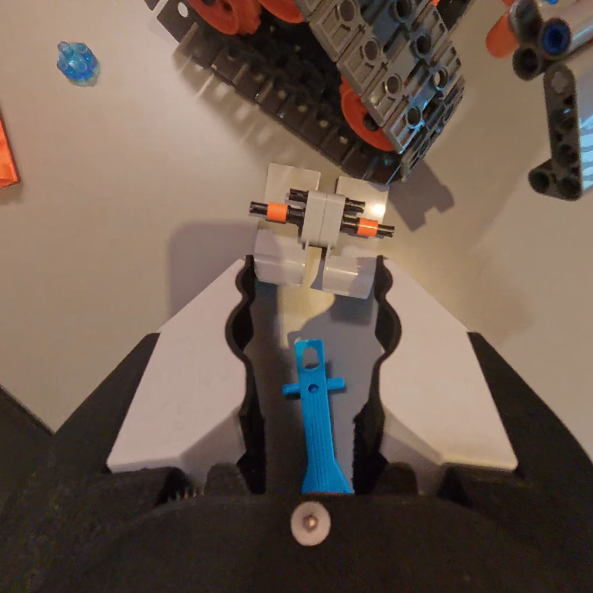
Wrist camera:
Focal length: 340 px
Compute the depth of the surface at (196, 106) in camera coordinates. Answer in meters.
The depth is 0.155 meters.
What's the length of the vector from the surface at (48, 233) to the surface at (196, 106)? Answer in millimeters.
Estimated: 88 millimeters.
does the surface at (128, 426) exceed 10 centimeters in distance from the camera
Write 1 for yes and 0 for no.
0
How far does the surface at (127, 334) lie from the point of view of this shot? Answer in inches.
Looks like 6.2 inches.
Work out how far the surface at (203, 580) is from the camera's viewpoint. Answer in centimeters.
4.5 centimeters, roughly.
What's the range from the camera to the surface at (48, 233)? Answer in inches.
That's 6.2 inches.
